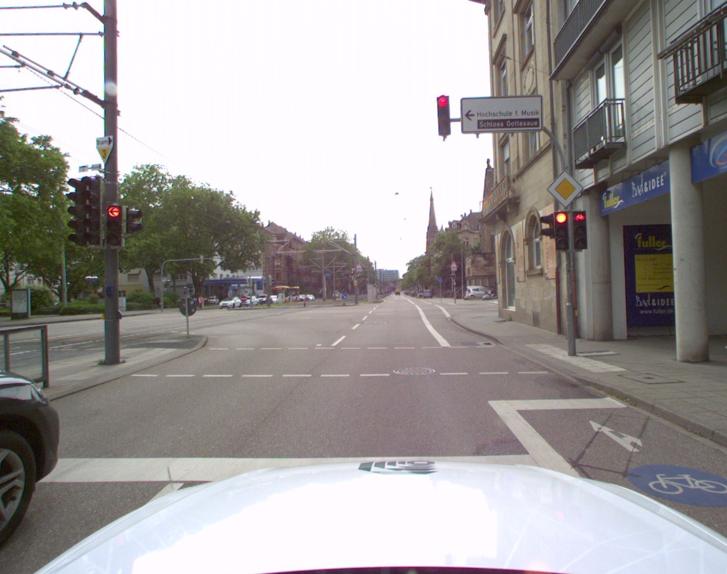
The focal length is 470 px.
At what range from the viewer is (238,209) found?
73536 millimetres

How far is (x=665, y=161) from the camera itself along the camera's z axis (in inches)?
344

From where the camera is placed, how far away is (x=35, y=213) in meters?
37.0

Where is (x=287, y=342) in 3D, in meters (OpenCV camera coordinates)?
(-2.19, 1.61, 13.72)

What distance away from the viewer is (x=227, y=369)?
10131 mm

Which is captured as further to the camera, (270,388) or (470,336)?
(470,336)

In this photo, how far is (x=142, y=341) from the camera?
15.0 m

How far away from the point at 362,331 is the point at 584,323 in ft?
26.6

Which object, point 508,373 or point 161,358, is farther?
point 161,358

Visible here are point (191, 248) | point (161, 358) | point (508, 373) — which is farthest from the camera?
point (191, 248)

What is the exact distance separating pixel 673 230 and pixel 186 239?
78664 mm

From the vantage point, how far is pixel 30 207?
115 ft

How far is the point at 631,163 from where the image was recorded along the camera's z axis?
9459mm

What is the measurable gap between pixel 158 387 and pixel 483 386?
5.04m

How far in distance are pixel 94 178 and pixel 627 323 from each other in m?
12.8

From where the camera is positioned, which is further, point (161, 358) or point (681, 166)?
point (161, 358)

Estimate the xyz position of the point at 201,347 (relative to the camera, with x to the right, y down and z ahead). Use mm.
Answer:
(-4314, 1604, 12805)

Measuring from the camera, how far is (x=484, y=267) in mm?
70901

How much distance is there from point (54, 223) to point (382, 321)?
1282 inches

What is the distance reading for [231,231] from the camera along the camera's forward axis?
72.5m

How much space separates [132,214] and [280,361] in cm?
429

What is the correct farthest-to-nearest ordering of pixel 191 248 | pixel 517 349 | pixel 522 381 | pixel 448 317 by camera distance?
pixel 191 248
pixel 448 317
pixel 517 349
pixel 522 381

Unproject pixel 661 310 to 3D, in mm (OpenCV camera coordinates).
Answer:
(7827, 607, 11791)
